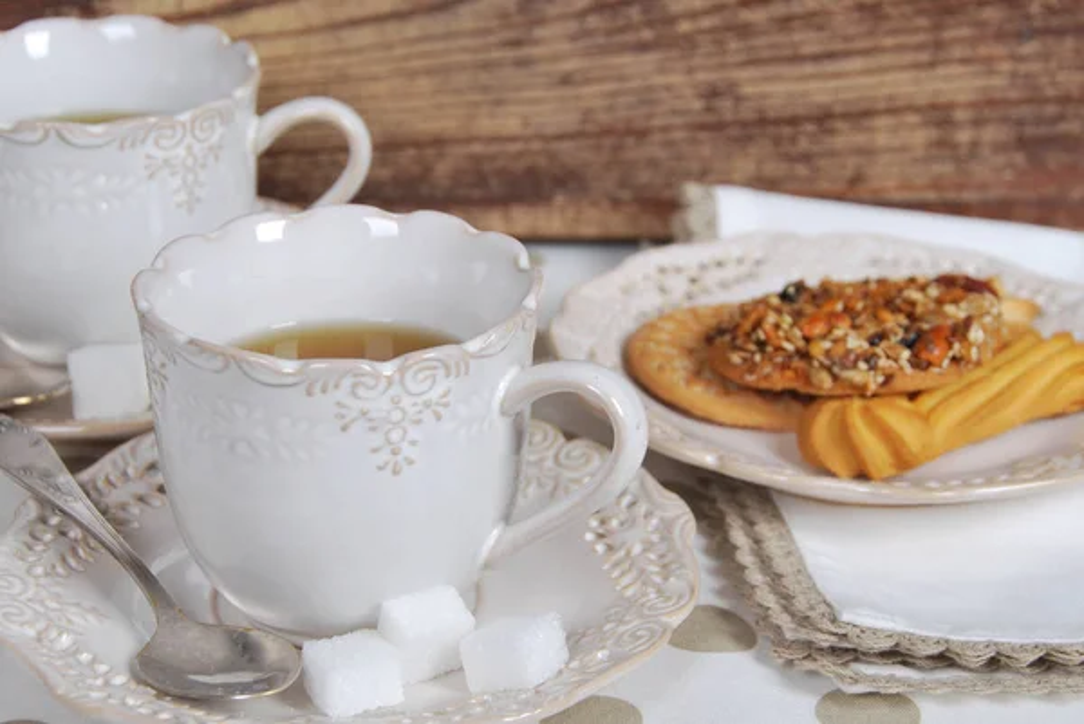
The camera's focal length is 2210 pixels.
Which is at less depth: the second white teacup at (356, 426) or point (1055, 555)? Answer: The second white teacup at (356, 426).
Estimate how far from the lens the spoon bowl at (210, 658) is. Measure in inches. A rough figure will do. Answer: 18 in.
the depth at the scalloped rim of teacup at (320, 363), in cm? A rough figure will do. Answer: 43 cm.
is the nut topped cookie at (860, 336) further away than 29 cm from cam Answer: Yes.
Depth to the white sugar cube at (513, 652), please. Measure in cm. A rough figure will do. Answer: 44 cm.
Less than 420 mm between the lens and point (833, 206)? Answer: No.
